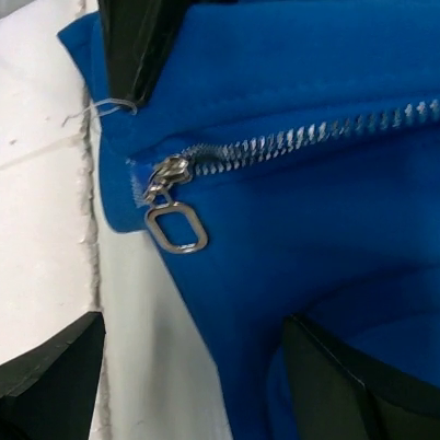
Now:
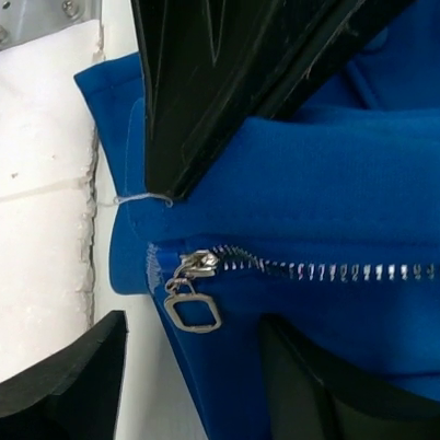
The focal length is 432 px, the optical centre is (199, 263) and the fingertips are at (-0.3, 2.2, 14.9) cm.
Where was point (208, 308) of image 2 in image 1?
[189, 221]
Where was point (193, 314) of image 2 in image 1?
[176, 230]
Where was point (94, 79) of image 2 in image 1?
[77, 34]
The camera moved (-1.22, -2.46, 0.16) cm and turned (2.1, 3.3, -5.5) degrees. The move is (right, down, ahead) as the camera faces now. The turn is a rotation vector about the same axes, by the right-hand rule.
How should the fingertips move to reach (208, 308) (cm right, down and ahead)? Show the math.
Same point in image 1: (189, 221)
Lens distortion: small
Corrected for the turn = (189, 221) rotated by (-2.1, -3.3, 5.5) degrees = (167, 235)
Parallax in y = 235 - 308 = -73 px
Pixels from centre = 235 - 263 = -28 px
Depth = (focal length · move down - pixels from centre · move ahead) / parallax = (432 · (-2.46) - (-28) · 0.16) / (-73) = (-1062.72 - (-4.48)) / (-73) = -1058.24 / (-73) = 14.5 cm
Right of the camera = (x - centre x) · depth / focal length = (208 - 199) · 14.5 / 432 = 0.3 cm
Down from the camera = (y - centre y) · depth / focal length = (308 - 263) · 14.5 / 432 = 1.5 cm
From the fingertips = (right, down, depth) - fingertips = (0.3, 1.5, 14.5) - (-0.3, 2.2, 14.9) = (0.6, -0.7, -0.4) cm
Would the fingertips close on that exact spot? yes
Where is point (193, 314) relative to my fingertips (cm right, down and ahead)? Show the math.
Same point in image 1: (176, 230)
Lens distortion: small
Corrected for the turn = (176, 230) rotated by (-2.1, -3.3, 5.5) degrees = (154, 243)
Parallax in y = 243 - 314 = -71 px
Pixels from centre = 243 - 263 = -20 px
Depth = (focal length · move down - pixels from centre · move ahead) / parallax = (432 · (-2.46) - (-20) · 0.16) / (-71) = (-1062.72 - (-3.2)) / (-71) = -1059.52 / (-71) = 14.9 cm
Right of the camera = (x - centre x) · depth / focal length = (193 - 199) · 14.9 / 432 = -0.2 cm
Down from the camera = (y - centre y) · depth / focal length = (314 - 263) · 14.9 / 432 = 1.8 cm
From the fingertips = (right, down, depth) - fingertips = (-0.2, 1.8, 14.9) - (-0.3, 2.2, 14.9) = (0.1, -0.4, 0.0) cm
Would the fingertips close on that exact spot? yes
